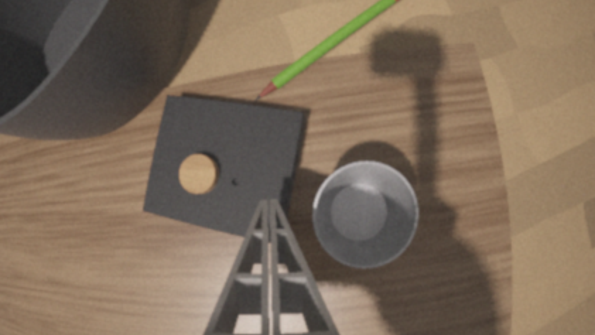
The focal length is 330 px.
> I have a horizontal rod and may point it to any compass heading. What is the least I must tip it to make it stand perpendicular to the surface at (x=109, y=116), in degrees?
9°
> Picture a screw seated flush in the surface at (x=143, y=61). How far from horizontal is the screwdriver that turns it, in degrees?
6°
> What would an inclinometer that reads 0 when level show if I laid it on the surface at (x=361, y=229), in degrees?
0°
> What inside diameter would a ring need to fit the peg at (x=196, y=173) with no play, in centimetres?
2cm
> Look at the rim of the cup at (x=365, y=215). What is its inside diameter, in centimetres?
5cm
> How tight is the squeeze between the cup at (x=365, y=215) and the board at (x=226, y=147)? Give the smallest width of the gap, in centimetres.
2cm
